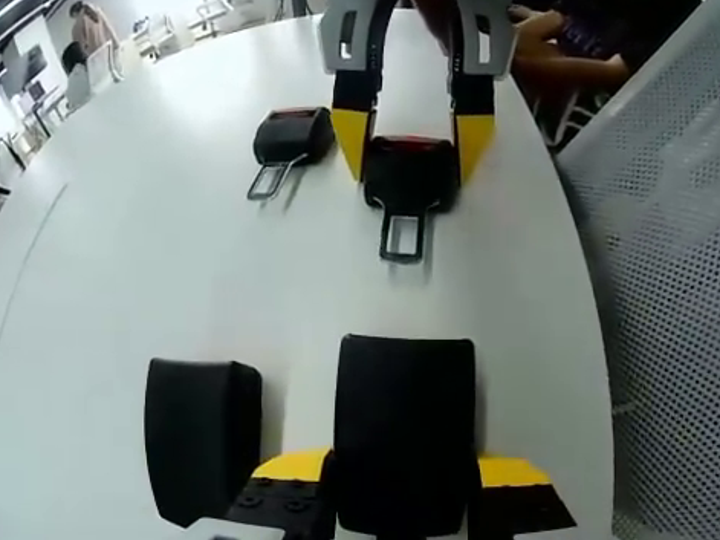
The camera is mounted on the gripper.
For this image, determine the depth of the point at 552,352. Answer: approximately 0.125 meters
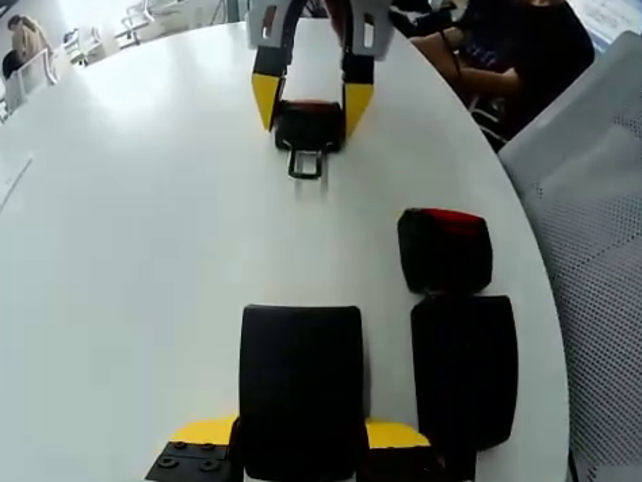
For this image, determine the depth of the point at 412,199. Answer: approximately 0.191 meters
